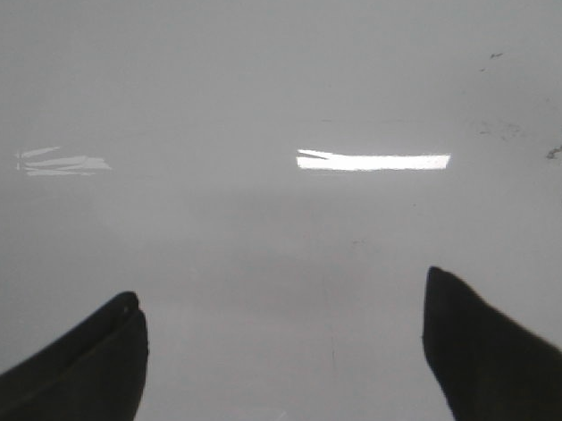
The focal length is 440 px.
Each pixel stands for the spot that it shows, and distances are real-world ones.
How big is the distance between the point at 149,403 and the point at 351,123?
0.29 meters

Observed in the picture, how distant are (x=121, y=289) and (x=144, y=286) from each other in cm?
2.1

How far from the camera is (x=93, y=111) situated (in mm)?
386

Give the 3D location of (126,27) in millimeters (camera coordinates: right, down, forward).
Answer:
(-134, -159, 380)

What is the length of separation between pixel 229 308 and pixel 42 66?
0.882ft

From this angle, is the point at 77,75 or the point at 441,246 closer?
the point at 441,246

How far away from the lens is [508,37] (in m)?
0.35

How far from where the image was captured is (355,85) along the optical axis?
1.190ft

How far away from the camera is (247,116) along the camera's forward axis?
1.220 ft

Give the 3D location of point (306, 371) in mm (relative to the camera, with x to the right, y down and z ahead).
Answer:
(20, 131, 364)

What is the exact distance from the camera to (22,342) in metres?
0.40

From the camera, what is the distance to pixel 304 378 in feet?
1.20

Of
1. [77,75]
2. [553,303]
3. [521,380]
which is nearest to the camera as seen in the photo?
[521,380]

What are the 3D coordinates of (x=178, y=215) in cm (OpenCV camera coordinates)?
(-8.9, 0.5, 38.0)

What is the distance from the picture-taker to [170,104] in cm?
37.9

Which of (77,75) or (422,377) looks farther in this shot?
(77,75)

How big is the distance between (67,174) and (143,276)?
114mm

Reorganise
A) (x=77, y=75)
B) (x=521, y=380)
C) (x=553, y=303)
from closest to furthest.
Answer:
1. (x=521, y=380)
2. (x=553, y=303)
3. (x=77, y=75)

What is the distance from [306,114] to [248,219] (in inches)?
3.95

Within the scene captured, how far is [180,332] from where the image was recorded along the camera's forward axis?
0.38 metres

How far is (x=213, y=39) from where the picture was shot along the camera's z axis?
373 millimetres

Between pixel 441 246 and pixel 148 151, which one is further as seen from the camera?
pixel 148 151

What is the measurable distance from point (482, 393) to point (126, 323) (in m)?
0.08
